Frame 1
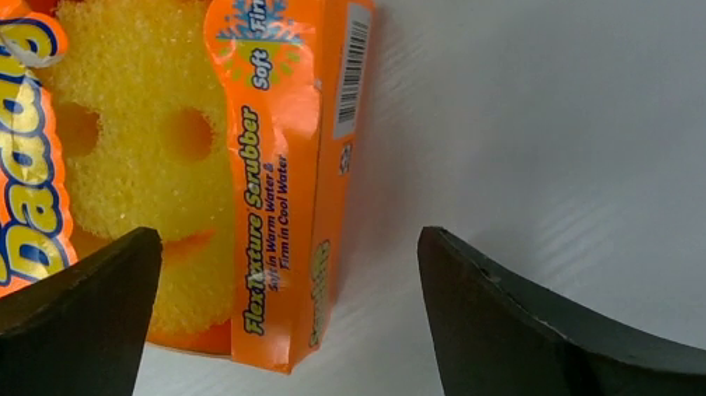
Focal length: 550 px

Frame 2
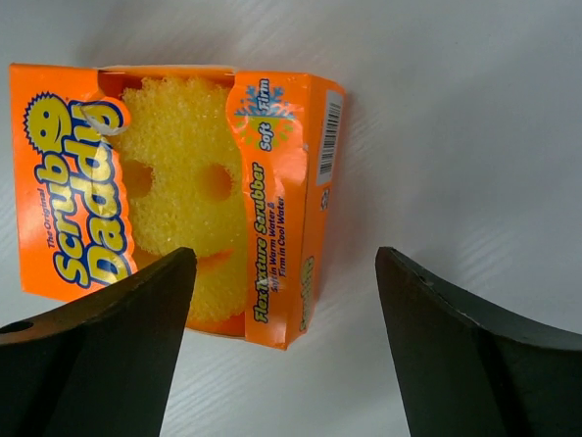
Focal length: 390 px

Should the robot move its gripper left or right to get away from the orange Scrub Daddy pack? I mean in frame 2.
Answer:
Right
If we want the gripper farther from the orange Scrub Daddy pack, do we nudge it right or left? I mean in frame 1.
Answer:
Right
